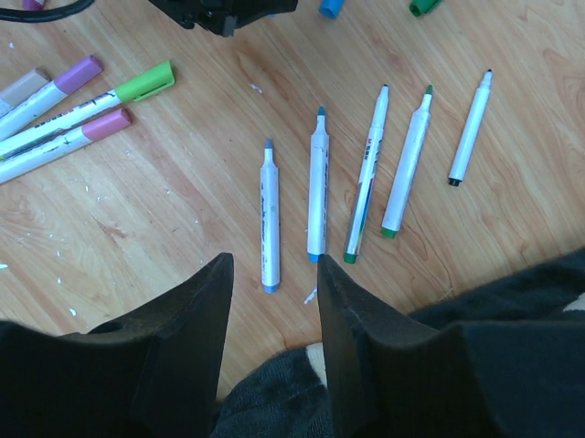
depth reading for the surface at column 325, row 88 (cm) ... 25
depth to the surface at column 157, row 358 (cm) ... 6
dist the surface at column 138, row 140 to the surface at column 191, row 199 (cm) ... 6
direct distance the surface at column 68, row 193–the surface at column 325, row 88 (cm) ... 20
